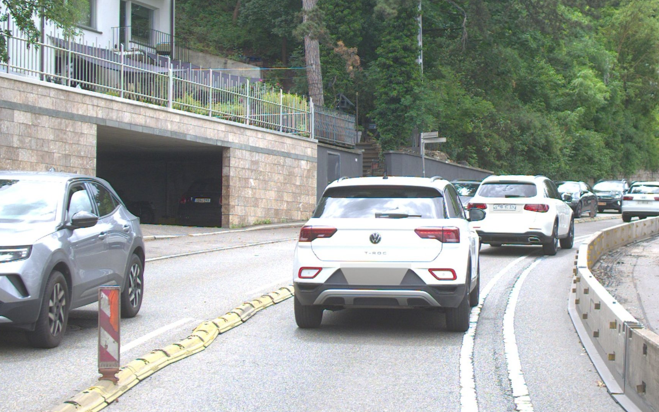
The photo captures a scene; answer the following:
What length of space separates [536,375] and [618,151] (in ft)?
207

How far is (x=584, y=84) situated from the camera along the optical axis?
66837mm

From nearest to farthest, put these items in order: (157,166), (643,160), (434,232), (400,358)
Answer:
(400,358)
(434,232)
(157,166)
(643,160)

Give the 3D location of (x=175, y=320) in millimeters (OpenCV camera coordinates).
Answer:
(-1643, 1215, 14032)

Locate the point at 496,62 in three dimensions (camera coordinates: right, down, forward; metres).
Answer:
(7.45, -6.34, 58.45)

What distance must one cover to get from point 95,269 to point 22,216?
2020 mm

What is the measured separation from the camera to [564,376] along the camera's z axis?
10.5 meters

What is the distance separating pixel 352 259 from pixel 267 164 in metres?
24.1

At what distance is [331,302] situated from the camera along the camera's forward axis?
1235cm

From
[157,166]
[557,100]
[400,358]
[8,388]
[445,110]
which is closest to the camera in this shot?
[8,388]

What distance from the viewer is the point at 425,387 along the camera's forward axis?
32.2 feet

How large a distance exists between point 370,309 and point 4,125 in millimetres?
15306

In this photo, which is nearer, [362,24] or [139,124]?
[139,124]

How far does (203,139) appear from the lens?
33.2 meters

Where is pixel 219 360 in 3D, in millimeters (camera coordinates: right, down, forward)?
(-937, 1297, 11131)

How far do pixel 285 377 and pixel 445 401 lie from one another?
148 cm

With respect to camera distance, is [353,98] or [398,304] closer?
[398,304]

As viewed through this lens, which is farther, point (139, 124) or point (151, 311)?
point (139, 124)

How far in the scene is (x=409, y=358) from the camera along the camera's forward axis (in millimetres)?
11503

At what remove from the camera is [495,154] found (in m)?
56.2

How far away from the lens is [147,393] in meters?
9.45

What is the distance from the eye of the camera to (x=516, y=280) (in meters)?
20.0

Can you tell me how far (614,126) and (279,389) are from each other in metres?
67.0
